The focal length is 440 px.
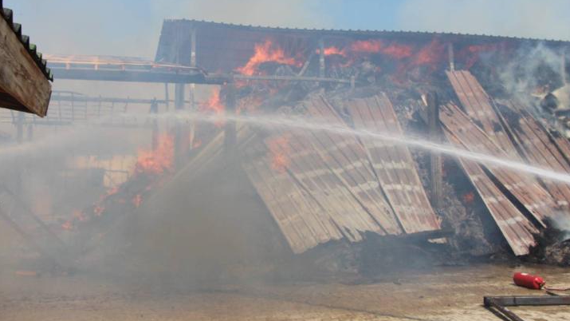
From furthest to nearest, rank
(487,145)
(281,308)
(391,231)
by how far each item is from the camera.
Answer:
(487,145)
(391,231)
(281,308)

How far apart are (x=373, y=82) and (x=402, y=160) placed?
24.6ft

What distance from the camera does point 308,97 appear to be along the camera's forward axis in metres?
15.3

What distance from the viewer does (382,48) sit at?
22.1 m

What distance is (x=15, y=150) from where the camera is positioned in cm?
2076

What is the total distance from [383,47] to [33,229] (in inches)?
670

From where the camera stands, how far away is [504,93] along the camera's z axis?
1672 centimetres

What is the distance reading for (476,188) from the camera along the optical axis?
11.7 metres

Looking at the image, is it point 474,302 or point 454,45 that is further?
point 454,45

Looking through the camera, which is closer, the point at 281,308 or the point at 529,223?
the point at 281,308

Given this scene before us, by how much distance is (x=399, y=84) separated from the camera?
17.5 metres

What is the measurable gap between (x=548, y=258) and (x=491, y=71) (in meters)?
13.2

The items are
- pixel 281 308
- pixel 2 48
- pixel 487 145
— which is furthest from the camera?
pixel 487 145

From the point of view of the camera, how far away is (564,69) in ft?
73.8

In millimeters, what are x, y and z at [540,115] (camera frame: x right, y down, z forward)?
(9132, -1614, 15797)

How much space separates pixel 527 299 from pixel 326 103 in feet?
26.1

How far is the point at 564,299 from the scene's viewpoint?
7148mm

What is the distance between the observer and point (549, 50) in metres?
22.7

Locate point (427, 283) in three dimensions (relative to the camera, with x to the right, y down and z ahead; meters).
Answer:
(2.75, 2.37, 8.56)

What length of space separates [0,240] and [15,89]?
11.4 m

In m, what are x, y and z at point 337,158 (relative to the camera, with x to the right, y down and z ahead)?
(1.39, -0.05, 11.76)

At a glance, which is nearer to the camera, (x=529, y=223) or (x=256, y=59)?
(x=529, y=223)

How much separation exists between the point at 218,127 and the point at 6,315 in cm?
843
